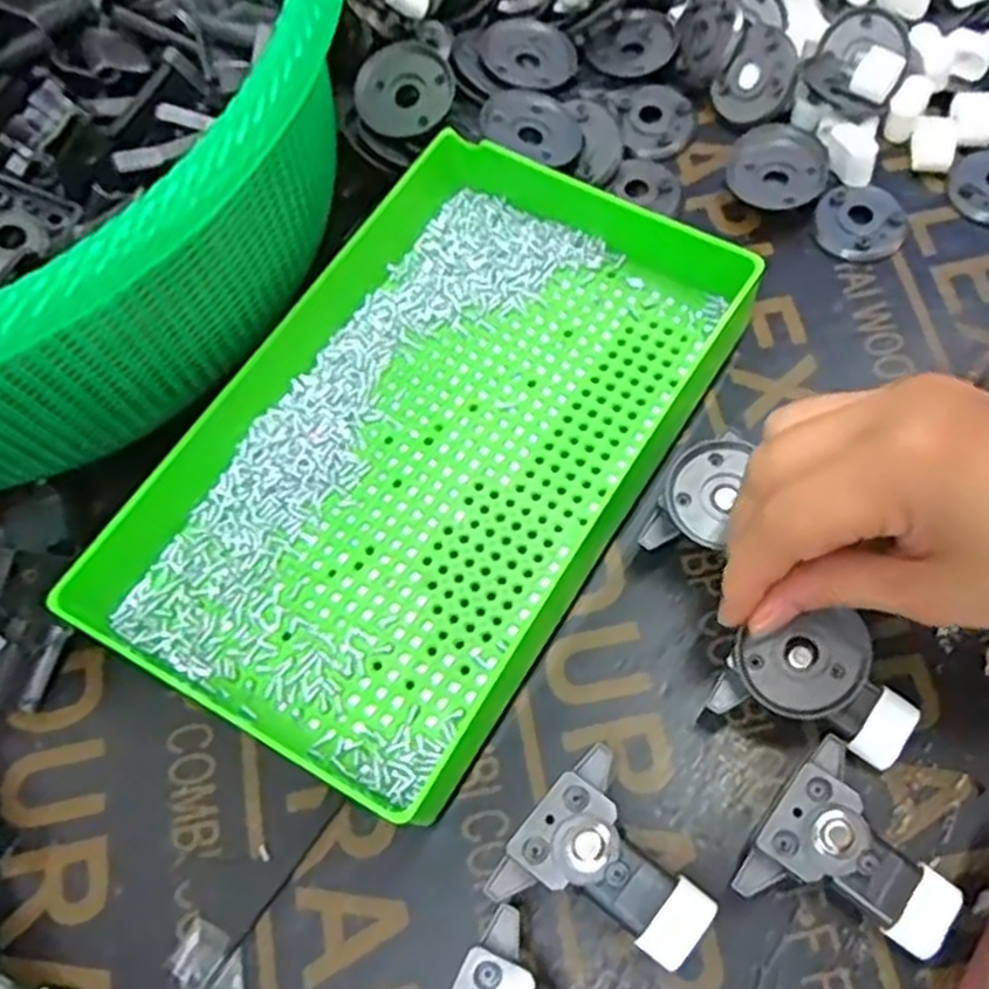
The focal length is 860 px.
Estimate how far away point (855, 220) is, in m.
0.372
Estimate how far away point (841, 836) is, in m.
0.266
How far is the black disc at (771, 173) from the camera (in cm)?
37.8
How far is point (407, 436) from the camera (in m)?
0.308
